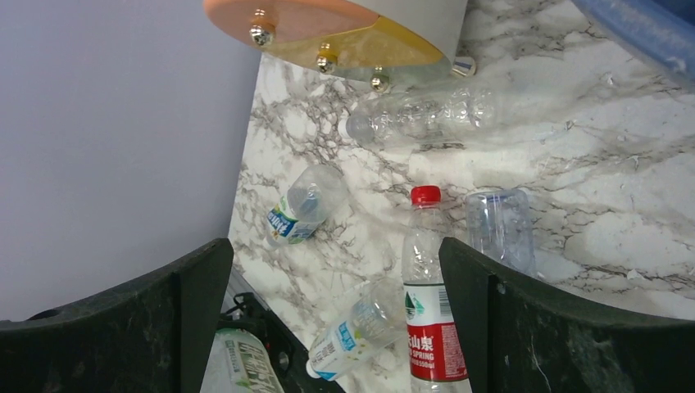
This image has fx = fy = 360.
Q: Relative to the hand, does the bottle near 317,192 fall on the left or right?
A: left
Q: Determine the axial distance between the fingertips and the bottle near 317,192. Answer in mm.
A: 247
